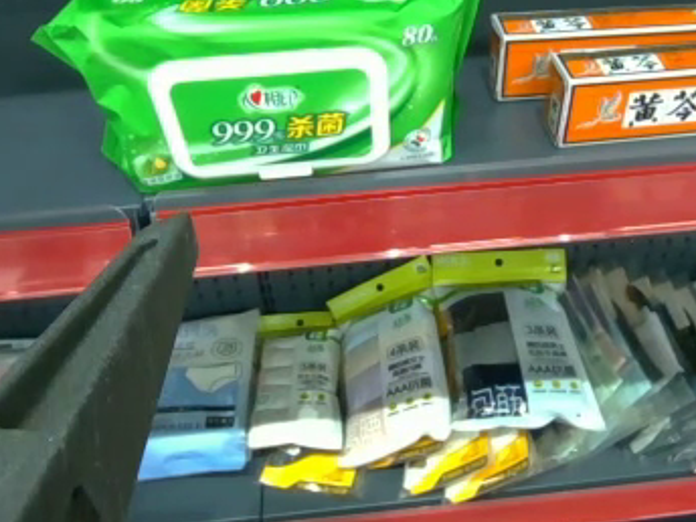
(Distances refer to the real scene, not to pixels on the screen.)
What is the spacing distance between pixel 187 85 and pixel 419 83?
0.12 metres

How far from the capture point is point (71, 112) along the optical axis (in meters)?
0.47

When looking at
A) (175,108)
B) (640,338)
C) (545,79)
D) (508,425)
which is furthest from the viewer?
(640,338)

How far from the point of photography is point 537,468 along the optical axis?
2.238ft

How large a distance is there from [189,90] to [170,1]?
1.91 inches

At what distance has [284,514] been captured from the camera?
0.70 m

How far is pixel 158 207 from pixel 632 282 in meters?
0.69

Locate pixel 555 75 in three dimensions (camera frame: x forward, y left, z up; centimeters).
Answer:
(38.8, -12.6, 11.2)

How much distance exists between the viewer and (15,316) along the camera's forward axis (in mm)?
837

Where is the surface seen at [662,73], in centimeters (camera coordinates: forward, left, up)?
(37.3, -18.7, 11.1)

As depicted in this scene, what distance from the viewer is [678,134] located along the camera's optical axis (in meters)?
0.40

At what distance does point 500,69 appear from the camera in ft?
1.37

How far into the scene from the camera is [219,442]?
718 mm

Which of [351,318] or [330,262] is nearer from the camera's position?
[330,262]

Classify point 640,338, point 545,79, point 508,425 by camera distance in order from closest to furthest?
point 545,79, point 508,425, point 640,338

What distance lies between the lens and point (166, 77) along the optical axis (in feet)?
1.05

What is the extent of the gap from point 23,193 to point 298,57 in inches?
7.69

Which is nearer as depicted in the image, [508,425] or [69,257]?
[69,257]

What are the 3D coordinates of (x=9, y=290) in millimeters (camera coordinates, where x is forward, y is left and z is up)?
(392, 195, -17)

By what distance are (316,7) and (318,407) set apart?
51.0 cm

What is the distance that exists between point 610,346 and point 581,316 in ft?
0.16

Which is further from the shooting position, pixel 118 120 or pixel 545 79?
pixel 545 79

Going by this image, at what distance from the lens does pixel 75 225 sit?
1.261ft
